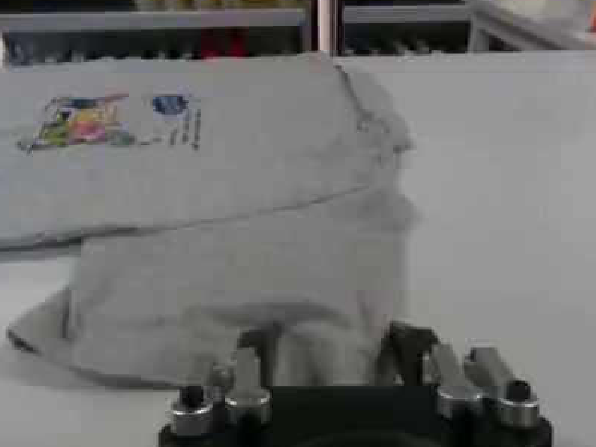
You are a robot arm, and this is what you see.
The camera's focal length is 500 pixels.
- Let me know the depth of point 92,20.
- 128 cm.
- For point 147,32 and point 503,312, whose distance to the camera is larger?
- Point 147,32.
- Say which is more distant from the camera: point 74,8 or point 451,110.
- Point 74,8.
